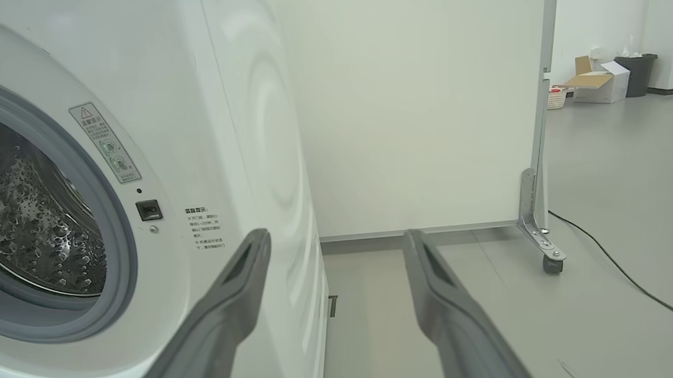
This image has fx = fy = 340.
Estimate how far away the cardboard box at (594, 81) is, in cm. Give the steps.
Real size ≈ 41.2 cm
Edges: (573, 77), (627, 88)
Size in the image = √((627 - 573)² + (88 - 77)²) = 55 px
Depth = focal length × real size / size in the image = 340 × 41.2 / 55 = 254.7 cm
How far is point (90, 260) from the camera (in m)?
0.664
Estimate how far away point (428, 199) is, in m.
0.935
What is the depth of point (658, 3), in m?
2.381
